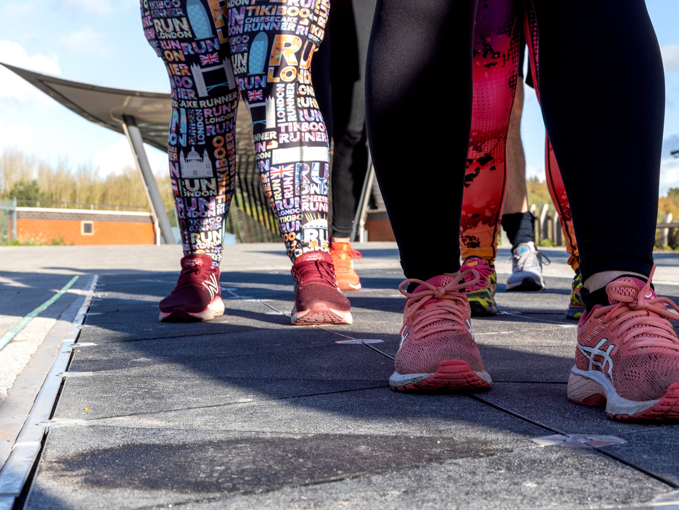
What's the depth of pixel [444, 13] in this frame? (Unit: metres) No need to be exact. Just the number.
1.20
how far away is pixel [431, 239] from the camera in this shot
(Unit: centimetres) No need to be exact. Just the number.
122
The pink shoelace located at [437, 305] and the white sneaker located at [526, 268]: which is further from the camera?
white sneaker
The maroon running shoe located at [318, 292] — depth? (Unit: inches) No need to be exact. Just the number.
64
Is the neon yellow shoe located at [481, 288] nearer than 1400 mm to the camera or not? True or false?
False
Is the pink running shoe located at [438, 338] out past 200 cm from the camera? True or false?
False
